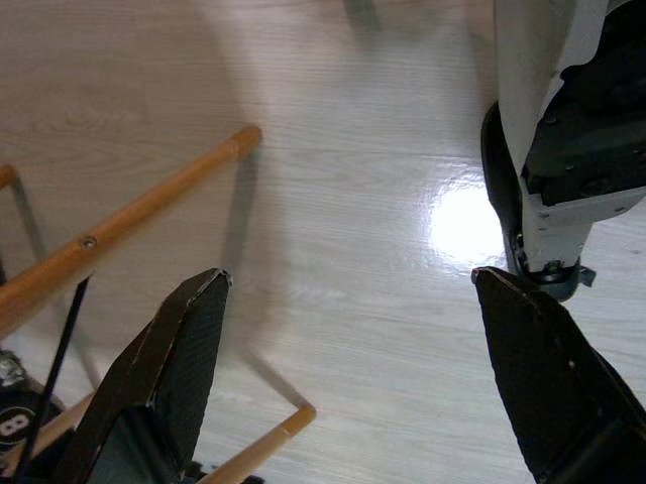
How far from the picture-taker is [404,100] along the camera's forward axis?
443mm

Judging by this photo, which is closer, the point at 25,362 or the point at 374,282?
the point at 374,282

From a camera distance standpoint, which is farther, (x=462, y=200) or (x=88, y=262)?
(x=462, y=200)

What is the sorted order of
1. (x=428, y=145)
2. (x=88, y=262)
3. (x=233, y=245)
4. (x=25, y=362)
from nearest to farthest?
(x=88, y=262)
(x=428, y=145)
(x=233, y=245)
(x=25, y=362)

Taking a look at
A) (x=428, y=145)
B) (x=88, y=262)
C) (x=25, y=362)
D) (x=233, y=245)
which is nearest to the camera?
(x=88, y=262)

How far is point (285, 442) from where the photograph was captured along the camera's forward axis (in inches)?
22.05

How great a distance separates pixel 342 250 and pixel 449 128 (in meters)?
0.196

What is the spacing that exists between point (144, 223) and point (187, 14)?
0.925ft

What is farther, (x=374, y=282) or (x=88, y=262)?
(x=374, y=282)

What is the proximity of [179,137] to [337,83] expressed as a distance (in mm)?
222

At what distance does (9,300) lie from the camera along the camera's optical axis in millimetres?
245

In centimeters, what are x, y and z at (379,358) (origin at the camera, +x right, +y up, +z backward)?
(7.2, -16.2, -56.8)

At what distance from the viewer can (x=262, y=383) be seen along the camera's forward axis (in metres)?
0.641

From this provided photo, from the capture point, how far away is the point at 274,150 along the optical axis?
505 millimetres

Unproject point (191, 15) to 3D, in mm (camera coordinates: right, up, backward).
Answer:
(-156, 260, -470)

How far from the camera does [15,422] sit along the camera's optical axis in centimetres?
73.5

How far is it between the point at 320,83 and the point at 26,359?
2.648 ft

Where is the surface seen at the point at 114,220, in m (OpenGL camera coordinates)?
(-0.165, 0.016, -0.319)

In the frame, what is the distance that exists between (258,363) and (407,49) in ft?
1.559

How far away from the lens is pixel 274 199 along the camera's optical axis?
1.738 feet

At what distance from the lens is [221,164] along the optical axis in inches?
16.79

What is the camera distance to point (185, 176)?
1.251 ft
